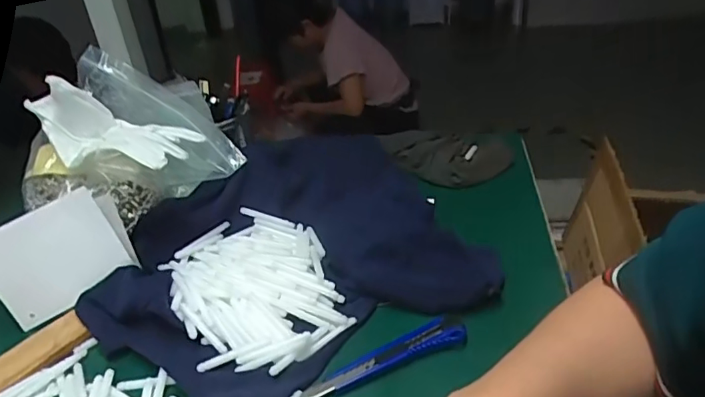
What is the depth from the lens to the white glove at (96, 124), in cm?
49.3
